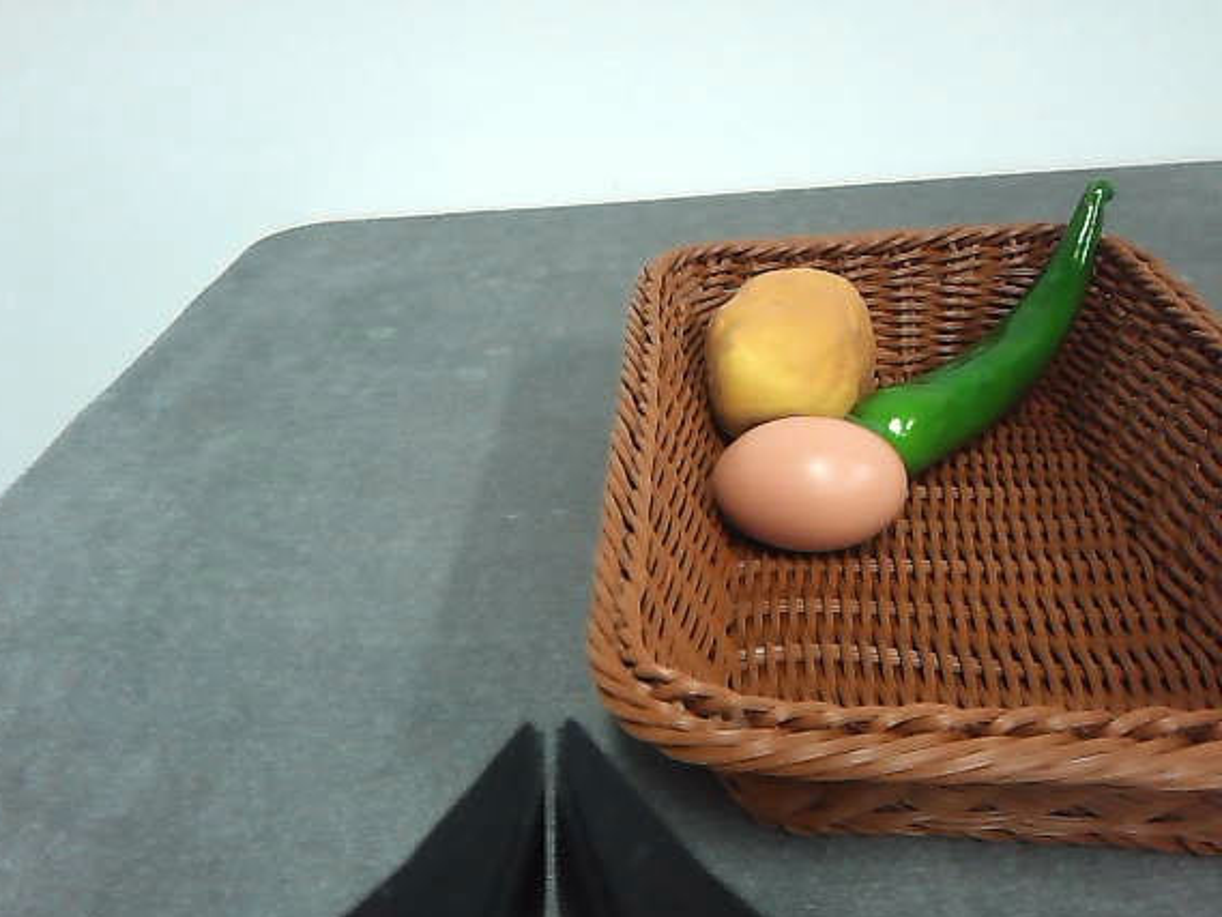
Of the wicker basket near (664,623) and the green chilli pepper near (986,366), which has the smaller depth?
The wicker basket.
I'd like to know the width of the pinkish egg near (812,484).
Around 0.042 m.
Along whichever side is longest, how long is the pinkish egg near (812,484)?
Around 0.060 m.
